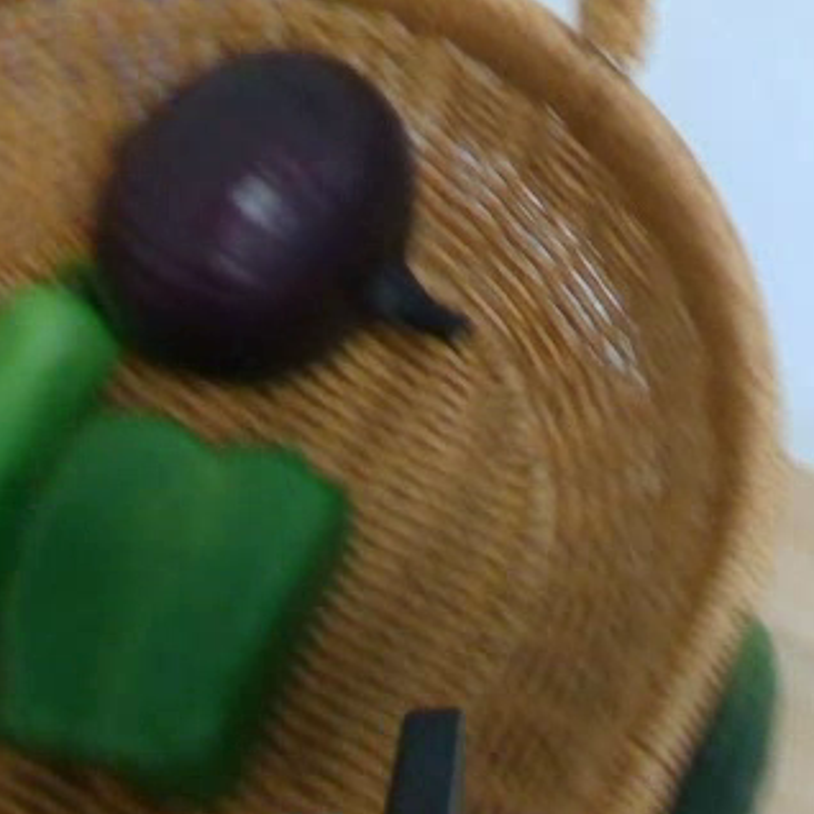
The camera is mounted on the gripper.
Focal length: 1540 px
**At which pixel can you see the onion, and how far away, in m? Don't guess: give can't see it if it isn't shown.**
(x=254, y=211), 0.334 meters

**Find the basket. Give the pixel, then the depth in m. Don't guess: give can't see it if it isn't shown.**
(x=600, y=444), 0.391 meters

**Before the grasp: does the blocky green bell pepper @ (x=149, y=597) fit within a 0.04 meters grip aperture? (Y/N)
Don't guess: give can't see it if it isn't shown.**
N.

